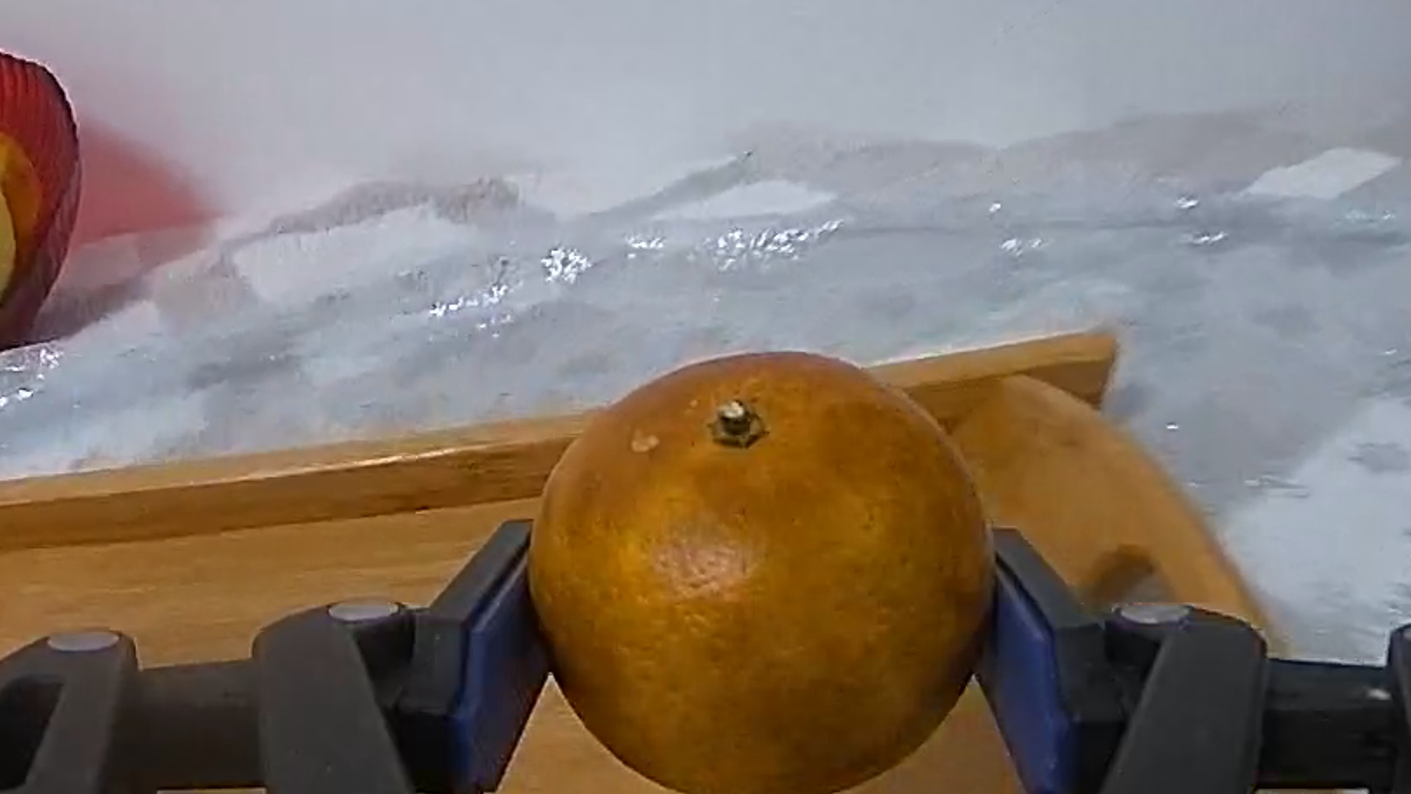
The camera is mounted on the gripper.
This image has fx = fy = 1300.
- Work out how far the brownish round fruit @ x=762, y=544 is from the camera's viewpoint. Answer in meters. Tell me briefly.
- Around 0.113 m.
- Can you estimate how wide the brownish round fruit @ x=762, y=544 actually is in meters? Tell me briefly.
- The brownish round fruit @ x=762, y=544: about 0.044 m.
